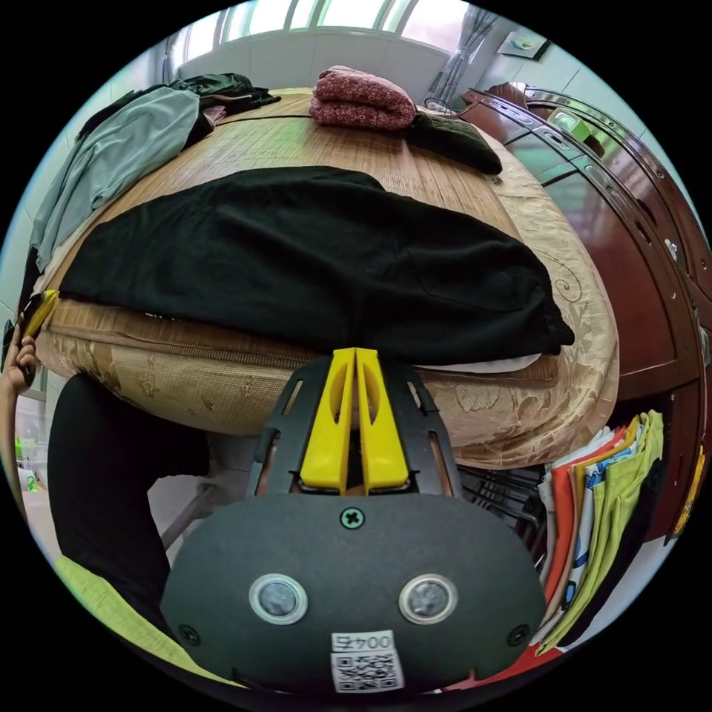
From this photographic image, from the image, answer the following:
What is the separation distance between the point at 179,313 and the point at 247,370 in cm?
12.3

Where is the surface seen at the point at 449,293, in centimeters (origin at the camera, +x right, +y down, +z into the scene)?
(14.8, -10.3, 28.6)

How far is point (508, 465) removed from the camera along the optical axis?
339 millimetres

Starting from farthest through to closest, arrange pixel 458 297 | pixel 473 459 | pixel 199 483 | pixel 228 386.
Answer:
pixel 199 483 > pixel 473 459 > pixel 458 297 > pixel 228 386

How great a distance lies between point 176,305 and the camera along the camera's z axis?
209mm

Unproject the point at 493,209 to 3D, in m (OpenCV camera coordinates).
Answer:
(0.431, -0.463, 0.444)

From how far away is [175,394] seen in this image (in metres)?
0.223

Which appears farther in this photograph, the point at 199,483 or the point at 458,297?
the point at 199,483

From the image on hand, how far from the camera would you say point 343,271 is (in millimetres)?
262

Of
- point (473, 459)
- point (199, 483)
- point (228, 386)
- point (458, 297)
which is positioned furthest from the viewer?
point (199, 483)

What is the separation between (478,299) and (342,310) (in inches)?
8.77

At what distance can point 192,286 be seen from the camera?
0.226 m

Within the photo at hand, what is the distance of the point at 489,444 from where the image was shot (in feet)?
1.195

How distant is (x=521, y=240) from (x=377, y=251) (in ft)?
1.645

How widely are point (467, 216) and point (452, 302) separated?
0.723 ft

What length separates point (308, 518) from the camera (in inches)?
1.79

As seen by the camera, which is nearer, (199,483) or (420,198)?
(420,198)

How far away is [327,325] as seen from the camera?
0.242m

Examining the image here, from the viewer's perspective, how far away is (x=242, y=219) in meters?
0.263

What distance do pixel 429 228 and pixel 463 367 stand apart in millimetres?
250

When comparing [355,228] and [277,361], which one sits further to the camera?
[355,228]

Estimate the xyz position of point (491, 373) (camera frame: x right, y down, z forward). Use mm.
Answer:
(213, 19, 277)

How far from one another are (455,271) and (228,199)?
42.7 cm
